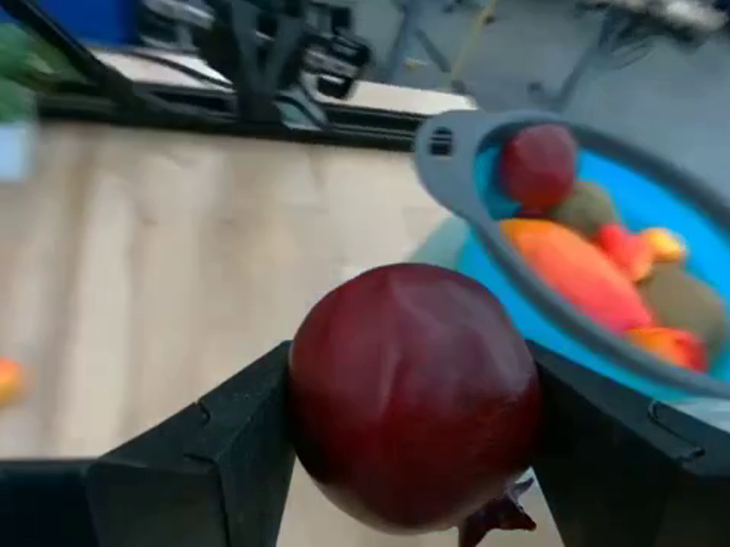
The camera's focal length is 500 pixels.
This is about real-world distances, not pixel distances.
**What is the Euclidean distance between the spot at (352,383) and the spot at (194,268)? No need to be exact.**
16 inches

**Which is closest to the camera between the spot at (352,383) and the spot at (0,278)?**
The spot at (352,383), I think.

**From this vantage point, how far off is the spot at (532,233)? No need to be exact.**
Somewhere near 11 inches.

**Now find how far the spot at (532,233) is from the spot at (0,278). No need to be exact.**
It comes to 16 inches.

